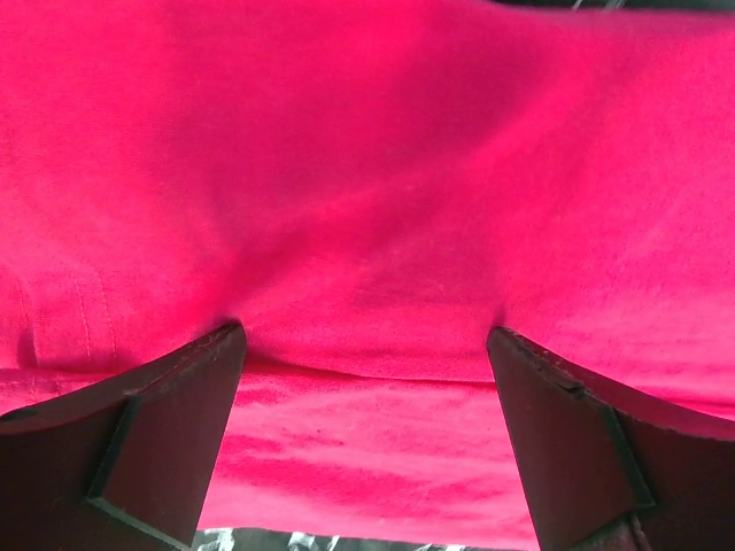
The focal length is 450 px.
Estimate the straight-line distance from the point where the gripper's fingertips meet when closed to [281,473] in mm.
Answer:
69

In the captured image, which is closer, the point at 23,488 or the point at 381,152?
the point at 23,488

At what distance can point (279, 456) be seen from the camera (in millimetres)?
170

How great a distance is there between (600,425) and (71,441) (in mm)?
86

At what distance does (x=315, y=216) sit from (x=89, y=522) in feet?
0.259

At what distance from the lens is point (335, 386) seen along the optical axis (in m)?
0.146

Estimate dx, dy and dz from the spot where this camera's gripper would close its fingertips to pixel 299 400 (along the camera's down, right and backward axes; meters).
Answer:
(0.021, -0.021, 0.000)

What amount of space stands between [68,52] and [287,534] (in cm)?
21.7

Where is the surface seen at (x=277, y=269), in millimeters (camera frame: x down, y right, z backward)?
(-3, -26, -125)

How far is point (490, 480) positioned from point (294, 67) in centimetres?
16.1

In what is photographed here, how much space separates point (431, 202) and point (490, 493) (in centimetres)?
12.6

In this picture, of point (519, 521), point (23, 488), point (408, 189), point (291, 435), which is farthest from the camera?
point (519, 521)

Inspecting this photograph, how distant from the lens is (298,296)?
0.129 meters

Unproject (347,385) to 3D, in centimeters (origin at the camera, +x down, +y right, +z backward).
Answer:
(3.4, -0.7, -14.6)

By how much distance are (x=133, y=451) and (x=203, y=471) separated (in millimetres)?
40

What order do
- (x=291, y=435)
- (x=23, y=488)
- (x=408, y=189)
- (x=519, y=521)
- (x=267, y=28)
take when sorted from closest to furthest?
(x=23, y=488)
(x=267, y=28)
(x=408, y=189)
(x=291, y=435)
(x=519, y=521)

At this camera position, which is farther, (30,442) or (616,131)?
(616,131)

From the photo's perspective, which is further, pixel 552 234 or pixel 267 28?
pixel 552 234

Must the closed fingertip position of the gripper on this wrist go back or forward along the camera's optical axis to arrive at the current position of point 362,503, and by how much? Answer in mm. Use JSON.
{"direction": "forward", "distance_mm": 30}

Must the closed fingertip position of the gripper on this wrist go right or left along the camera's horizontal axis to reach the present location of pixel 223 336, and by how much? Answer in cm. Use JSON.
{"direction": "left", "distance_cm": 4.1}

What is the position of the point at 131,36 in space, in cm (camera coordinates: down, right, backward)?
(-5.2, -5.1, -9.4)

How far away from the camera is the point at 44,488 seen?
6.0cm

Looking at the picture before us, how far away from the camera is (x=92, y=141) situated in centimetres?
10.4

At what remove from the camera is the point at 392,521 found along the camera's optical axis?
0.597 ft

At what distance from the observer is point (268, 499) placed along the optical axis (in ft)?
0.580

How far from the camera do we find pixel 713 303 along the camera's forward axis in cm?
13.4

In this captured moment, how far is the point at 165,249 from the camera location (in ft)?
0.391
